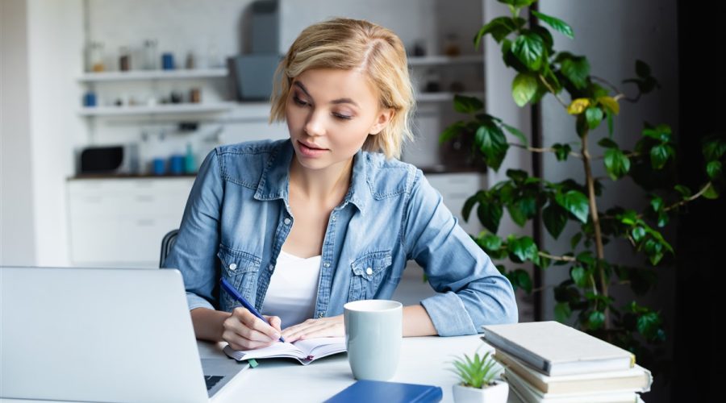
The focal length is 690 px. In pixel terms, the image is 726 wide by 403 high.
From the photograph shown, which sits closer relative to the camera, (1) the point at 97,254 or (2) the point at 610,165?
(2) the point at 610,165

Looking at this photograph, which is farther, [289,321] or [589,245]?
[589,245]

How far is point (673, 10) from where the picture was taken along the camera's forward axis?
277 centimetres

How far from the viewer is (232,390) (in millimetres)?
903

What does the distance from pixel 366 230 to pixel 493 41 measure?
145 inches

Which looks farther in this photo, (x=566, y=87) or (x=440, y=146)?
(x=440, y=146)

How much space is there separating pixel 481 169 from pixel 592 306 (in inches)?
111

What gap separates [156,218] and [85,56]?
1757mm

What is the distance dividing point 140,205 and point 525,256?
4.02m

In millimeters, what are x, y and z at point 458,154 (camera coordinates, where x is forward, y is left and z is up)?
(5641, -783, 387)

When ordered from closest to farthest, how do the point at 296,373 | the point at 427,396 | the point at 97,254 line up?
the point at 427,396 < the point at 296,373 < the point at 97,254

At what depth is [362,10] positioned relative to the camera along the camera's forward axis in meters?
5.94

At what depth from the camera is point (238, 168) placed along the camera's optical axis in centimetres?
142

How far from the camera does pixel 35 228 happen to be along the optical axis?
5.16 metres

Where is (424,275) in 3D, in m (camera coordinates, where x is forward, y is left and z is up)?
(1.55, -0.14, -0.17)

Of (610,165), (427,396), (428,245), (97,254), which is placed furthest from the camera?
(97,254)

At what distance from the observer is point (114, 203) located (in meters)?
5.60

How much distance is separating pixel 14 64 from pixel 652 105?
4481mm

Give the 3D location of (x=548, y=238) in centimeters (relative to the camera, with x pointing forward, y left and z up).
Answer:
(304, -82, -17)

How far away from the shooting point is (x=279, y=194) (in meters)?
1.39

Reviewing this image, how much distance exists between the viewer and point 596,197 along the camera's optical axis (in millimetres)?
2783

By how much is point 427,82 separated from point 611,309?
367 cm

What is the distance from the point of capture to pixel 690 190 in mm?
2590
